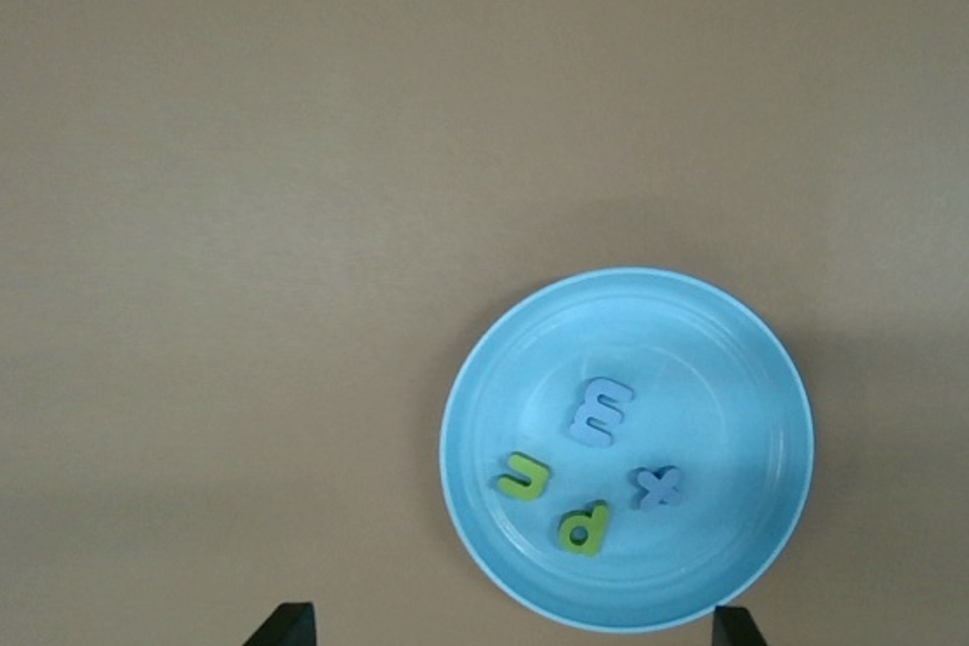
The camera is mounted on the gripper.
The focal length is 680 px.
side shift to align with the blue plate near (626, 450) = right by 49 mm
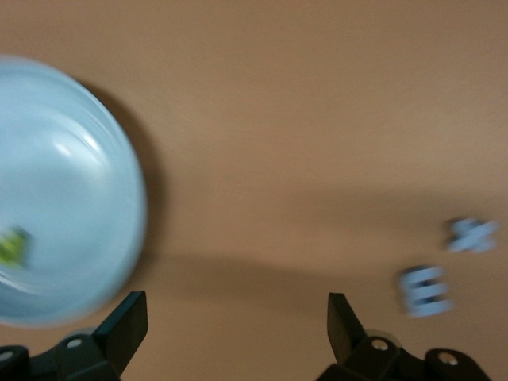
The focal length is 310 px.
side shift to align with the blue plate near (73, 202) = left by 137 mm
